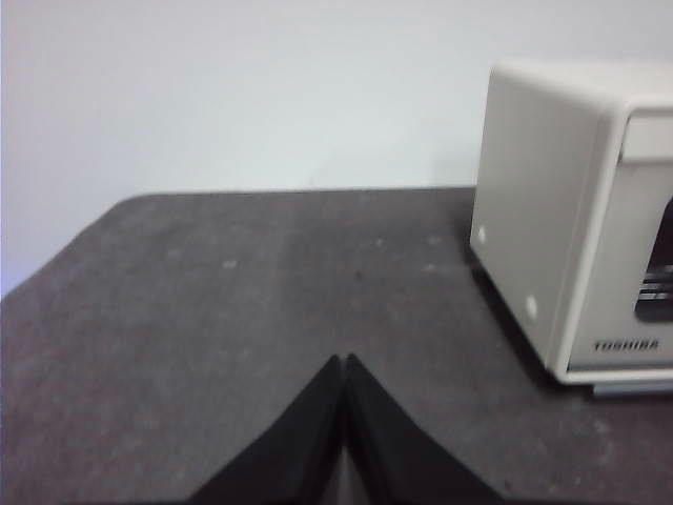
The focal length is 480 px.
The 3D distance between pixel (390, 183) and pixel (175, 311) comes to 42 centimetres.
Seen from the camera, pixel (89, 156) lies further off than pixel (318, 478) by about 63 centimetres.
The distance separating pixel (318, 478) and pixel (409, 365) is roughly 30 centimetres.
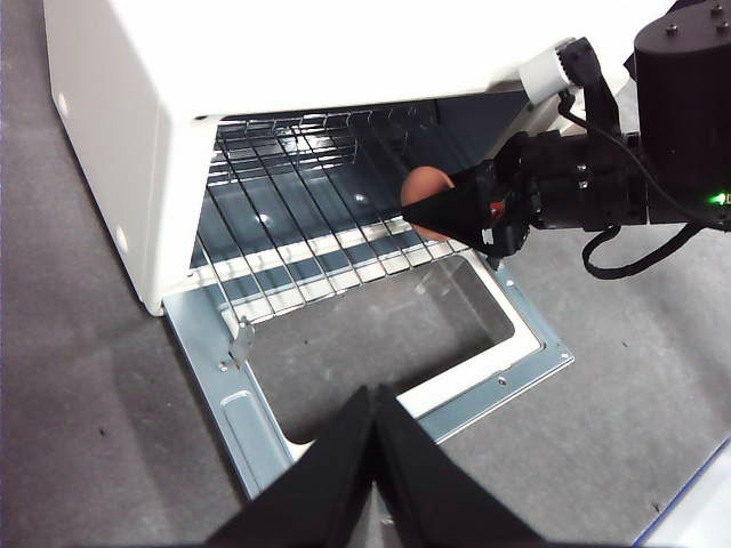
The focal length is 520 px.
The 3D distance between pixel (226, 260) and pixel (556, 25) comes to 27 centimetres.
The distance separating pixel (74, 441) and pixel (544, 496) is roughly 34 centimetres.
